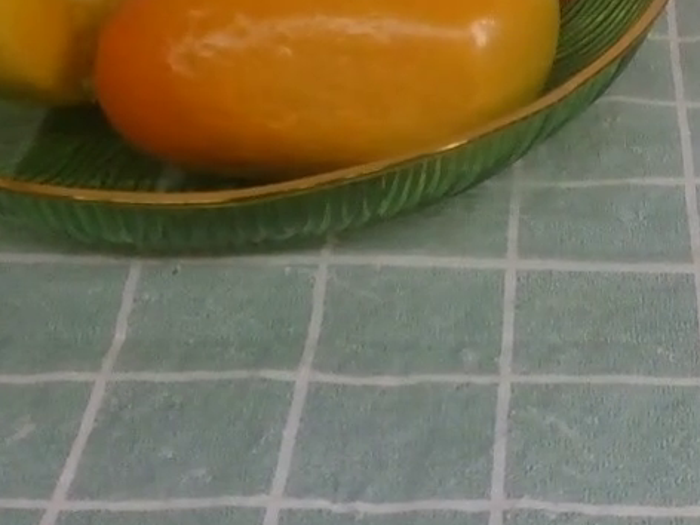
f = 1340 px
Query: Quick one: depth of the plate at (344, 200), in m? No need to be exact.
Result: 0.33 m
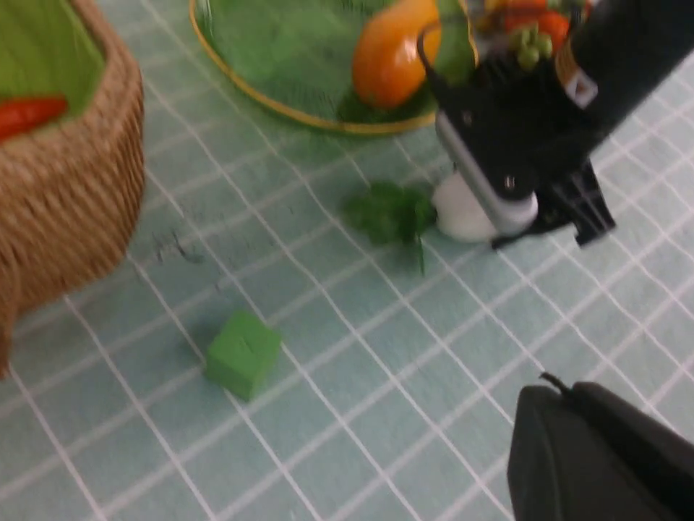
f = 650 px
Query: Quick one: depth of the orange-yellow mango at (392, 53), in m? No need to be exact.
Result: 0.52 m
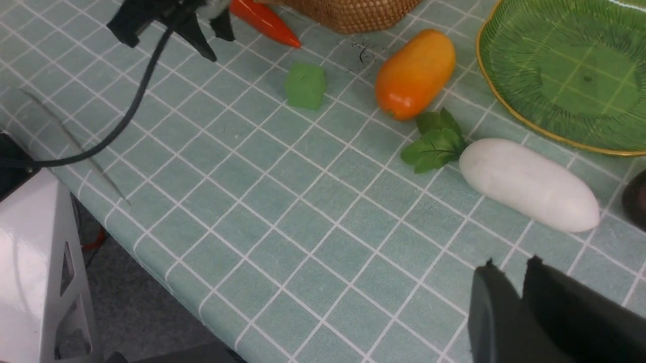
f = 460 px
Query: Quick one: depth of the white stand at (35, 262), in m? No need to be exact.
Result: 0.49 m
